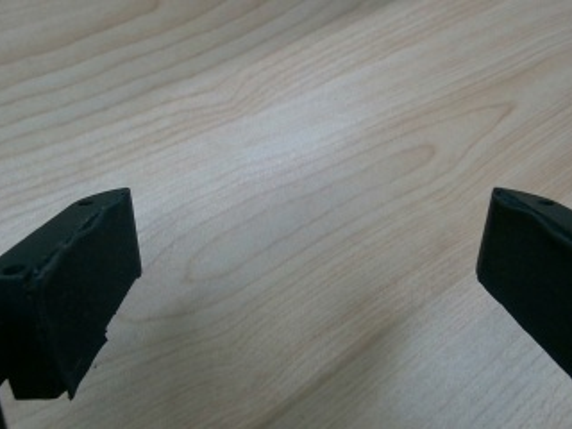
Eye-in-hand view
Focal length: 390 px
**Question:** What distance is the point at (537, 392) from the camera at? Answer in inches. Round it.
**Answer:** 5 in

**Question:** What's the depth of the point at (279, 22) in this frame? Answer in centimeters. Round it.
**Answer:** 18 cm

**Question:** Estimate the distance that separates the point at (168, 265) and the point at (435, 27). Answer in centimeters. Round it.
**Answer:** 17 cm

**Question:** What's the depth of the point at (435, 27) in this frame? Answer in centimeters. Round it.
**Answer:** 19 cm

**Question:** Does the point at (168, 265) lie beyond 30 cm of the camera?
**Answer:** nope

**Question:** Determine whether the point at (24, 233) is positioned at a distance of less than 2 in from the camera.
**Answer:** nope

